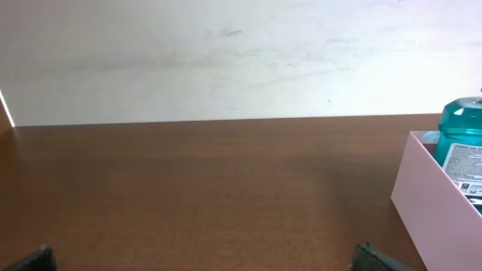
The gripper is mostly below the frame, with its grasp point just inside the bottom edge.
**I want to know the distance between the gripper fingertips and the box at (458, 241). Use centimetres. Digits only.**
24.5

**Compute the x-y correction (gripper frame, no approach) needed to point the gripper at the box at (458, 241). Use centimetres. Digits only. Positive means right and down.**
(19.8, 9.1)

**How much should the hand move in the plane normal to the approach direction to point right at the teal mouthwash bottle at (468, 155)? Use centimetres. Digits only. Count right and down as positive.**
(25.2, 5.3)

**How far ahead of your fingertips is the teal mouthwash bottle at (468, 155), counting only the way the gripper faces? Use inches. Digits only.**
7.3

